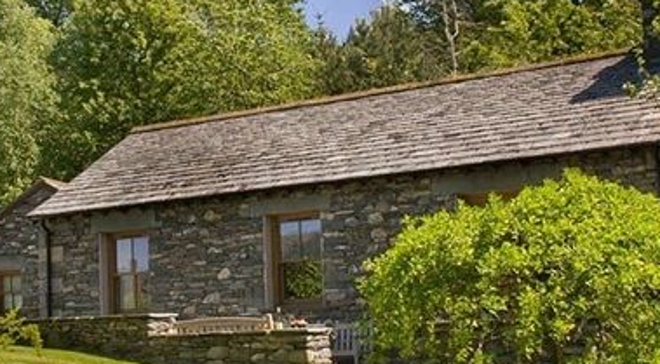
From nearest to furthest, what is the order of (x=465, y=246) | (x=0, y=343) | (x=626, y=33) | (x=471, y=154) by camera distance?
(x=0, y=343) → (x=465, y=246) → (x=471, y=154) → (x=626, y=33)

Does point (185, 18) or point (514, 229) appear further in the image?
point (185, 18)

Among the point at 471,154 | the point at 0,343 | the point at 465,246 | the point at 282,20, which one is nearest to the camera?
the point at 0,343

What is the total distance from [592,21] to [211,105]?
14.7 meters

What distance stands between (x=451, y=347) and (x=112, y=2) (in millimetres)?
32839

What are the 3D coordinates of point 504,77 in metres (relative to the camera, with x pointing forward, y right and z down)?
(23.79, 3.57, -2.15)

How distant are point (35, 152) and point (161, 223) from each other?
1838cm

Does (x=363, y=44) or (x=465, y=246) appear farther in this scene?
(x=363, y=44)

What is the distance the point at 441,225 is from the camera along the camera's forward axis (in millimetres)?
10545

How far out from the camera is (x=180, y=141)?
26749mm

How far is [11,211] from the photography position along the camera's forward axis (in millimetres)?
29093

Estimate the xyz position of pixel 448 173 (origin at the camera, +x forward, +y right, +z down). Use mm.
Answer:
(20677, 2112, -156)

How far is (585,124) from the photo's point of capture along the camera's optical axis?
20051 millimetres

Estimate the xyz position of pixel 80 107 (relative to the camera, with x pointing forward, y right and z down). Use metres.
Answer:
(39.71, -8.66, -2.60)

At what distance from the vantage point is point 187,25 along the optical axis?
1603 inches

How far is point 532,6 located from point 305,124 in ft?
67.0

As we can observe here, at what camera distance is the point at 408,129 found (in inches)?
890

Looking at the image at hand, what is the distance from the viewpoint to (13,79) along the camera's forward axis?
1668 inches

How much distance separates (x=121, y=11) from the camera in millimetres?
40277

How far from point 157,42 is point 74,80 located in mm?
3439

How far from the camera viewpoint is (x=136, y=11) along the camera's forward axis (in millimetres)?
40267

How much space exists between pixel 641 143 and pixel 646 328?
974 cm

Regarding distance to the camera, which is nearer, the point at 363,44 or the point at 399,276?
the point at 399,276
